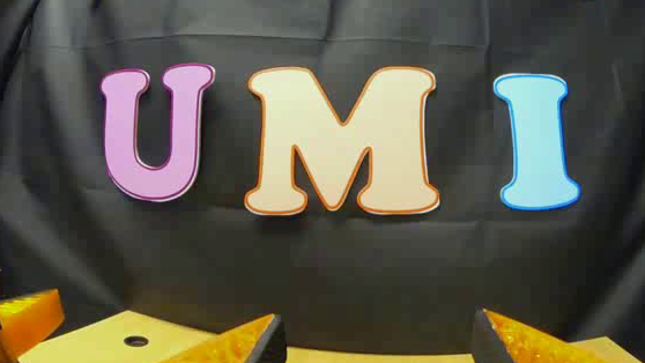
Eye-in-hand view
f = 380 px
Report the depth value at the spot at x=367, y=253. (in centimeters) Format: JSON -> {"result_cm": 70.7}
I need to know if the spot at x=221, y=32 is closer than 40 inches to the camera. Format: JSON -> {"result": true}
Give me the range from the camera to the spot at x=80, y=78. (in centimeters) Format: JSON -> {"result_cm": 66.5}
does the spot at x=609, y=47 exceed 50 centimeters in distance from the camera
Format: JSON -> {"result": true}
